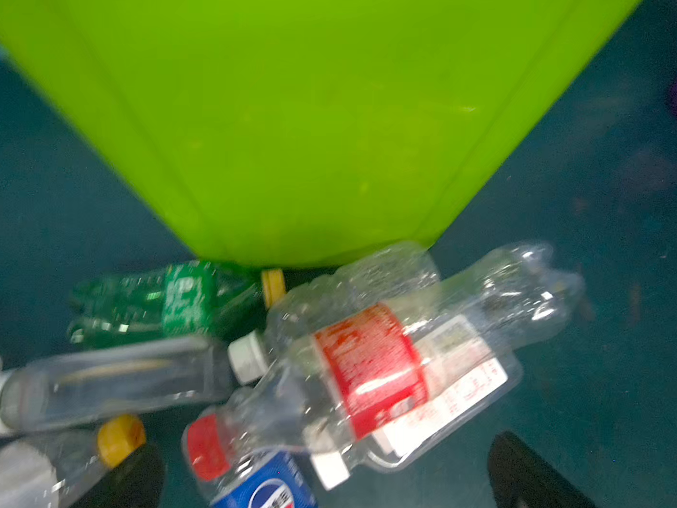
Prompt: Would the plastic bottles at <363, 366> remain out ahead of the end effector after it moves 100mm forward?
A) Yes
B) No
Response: B)

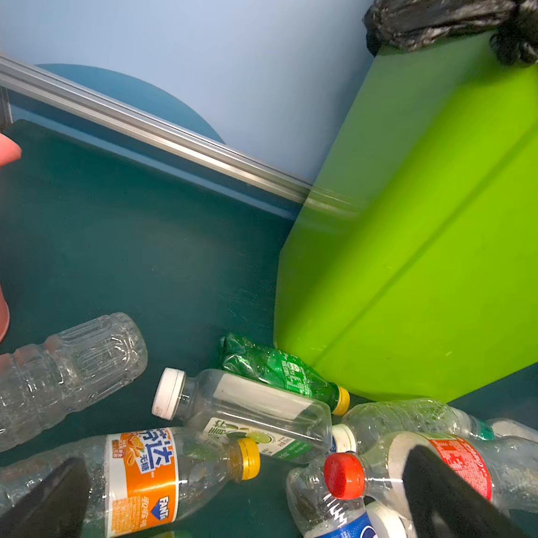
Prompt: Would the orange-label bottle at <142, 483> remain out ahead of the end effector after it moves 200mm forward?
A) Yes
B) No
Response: B)

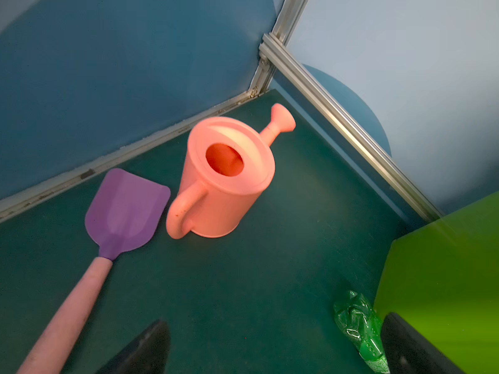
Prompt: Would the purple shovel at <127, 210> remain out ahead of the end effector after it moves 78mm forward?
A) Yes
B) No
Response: A)

